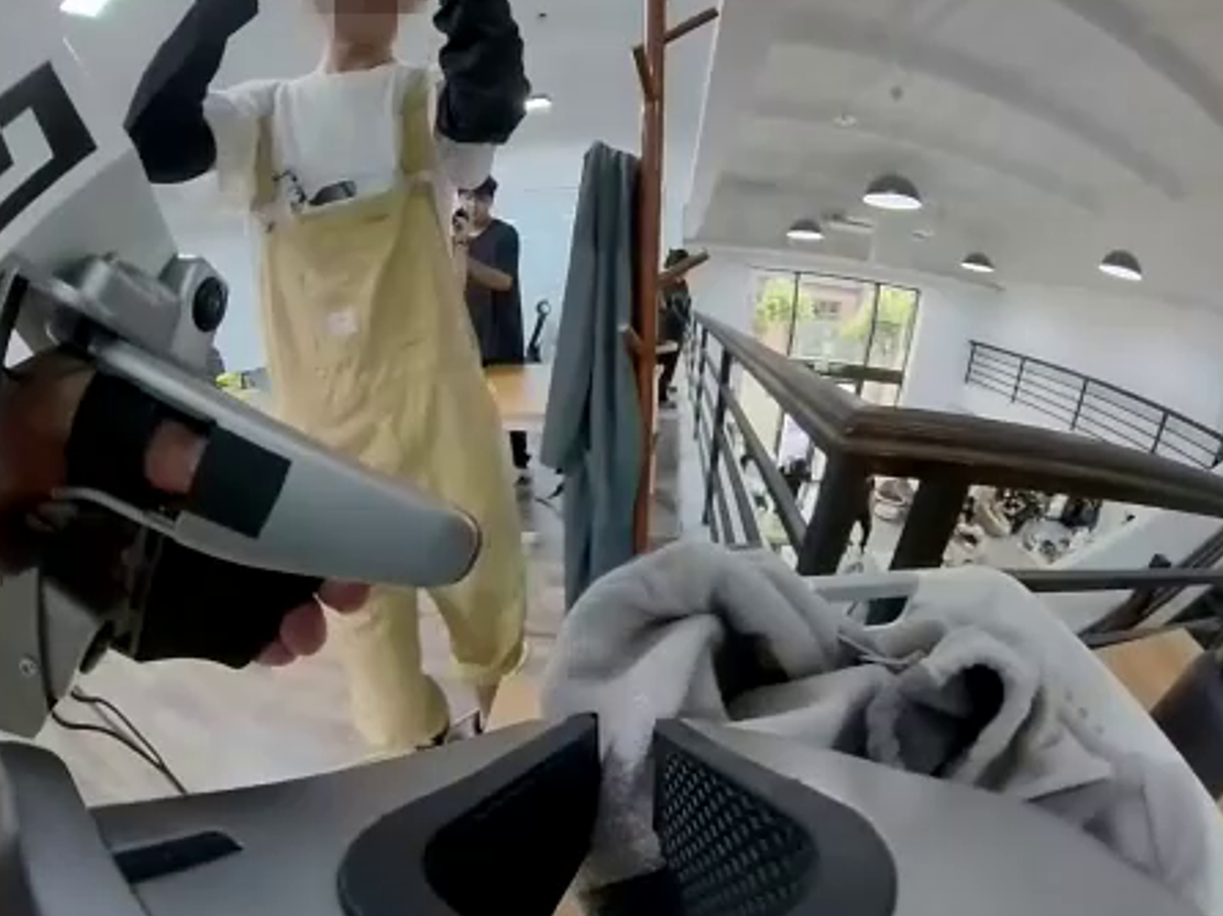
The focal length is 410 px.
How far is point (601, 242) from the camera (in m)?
0.533
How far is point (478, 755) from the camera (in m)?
0.079
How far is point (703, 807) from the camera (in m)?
0.078
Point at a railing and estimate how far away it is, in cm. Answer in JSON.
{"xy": [947, 453], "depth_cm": 41.2}
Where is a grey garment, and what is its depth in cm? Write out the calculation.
Pixel: (596, 404)
Edges: (552, 372), (634, 377)
Apparent span = √((634 - 552)² + (377 - 372)²) = 82 px
Physical span ≈ 12.7 cm
Depth = focal length × physical span / apparent span = 410 × 12.7 / 82 = 63.5 cm
